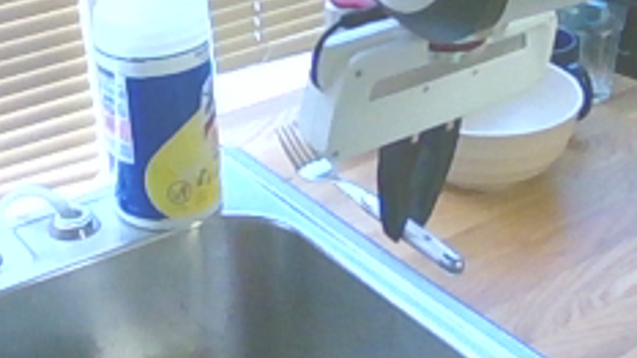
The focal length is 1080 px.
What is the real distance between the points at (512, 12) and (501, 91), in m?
0.221
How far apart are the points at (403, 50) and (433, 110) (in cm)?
6.4
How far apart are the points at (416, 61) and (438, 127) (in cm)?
7.0
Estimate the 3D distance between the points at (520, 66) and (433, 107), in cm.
8.0
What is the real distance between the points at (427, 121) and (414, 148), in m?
0.026
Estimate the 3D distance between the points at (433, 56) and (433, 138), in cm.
7.6
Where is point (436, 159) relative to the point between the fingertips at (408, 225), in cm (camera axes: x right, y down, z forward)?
1.3, -5.1, -3.4
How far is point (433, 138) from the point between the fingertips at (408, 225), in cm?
7.9
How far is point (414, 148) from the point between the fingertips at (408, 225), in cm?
8.0
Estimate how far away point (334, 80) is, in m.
0.657
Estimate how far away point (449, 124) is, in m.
0.742
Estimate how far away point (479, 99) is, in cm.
73.6
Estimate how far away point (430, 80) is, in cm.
70.0
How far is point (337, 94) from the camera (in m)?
0.659
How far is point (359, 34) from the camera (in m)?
0.666
